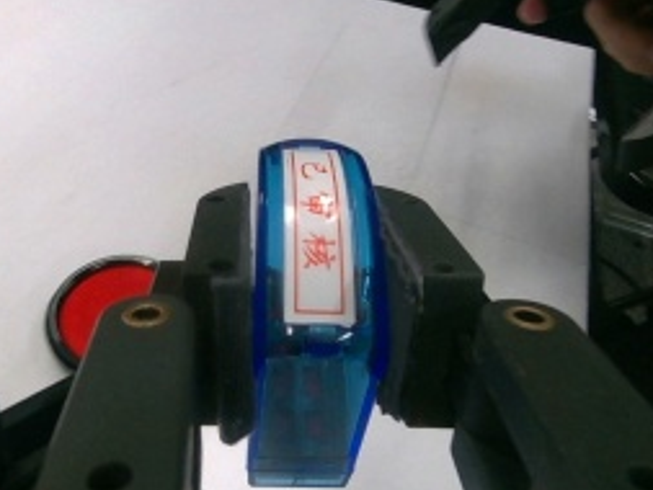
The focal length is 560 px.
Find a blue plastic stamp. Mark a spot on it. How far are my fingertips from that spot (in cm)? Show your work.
Where the fingertips would meet: pixel (293, 262), depth ≈ 10.8 cm
Blue plastic stamp: pixel (318, 290), depth ≈ 9.6 cm
Forward = object depth - fingertip depth = 9.6 - 10.8 = -1.2 cm
Right of the fingertips ≈ 0.4 cm
Down from the fingertips ≈ 0.5 cm
Straight-line distance = √(forward² + right² + down²) = √((-1.2)² + 0.4² + 0.5²) = 1.4 cm
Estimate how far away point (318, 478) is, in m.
0.115
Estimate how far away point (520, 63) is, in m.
0.442
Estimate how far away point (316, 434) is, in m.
0.107
